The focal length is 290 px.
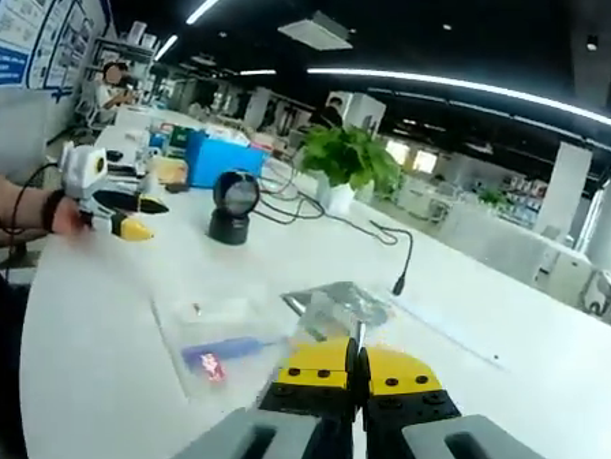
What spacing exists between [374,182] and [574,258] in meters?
2.402

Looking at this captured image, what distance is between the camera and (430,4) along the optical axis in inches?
81.07

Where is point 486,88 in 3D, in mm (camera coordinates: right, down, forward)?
(2392, -1939, 3042)

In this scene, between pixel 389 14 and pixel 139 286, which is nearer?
pixel 139 286

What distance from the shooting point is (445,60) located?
3.080m

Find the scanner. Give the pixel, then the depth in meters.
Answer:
(235, 208), 0.533 meters

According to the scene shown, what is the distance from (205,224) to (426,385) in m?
0.588

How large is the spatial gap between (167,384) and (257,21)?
5.127 m

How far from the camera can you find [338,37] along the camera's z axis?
3389 millimetres

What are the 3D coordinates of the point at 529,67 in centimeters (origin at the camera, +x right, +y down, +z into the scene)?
(246.8, -185.5, 217.1)

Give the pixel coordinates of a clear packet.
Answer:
[225, 351]

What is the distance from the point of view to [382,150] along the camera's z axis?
35.70 inches

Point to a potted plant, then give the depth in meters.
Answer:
(348,156), 0.911 meters

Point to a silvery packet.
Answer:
[340,308]

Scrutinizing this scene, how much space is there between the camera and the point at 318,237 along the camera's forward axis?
72.9 centimetres

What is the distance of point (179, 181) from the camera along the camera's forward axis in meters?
0.774

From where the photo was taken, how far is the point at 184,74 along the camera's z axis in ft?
18.215

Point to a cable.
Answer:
(398, 286)

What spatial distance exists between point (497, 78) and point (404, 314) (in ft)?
12.883

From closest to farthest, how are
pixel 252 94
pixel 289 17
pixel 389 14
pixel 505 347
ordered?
pixel 505 347 < pixel 389 14 < pixel 289 17 < pixel 252 94

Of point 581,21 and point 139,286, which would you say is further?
point 581,21

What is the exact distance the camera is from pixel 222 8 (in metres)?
3.633

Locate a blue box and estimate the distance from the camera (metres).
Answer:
(212,156), 0.781 metres
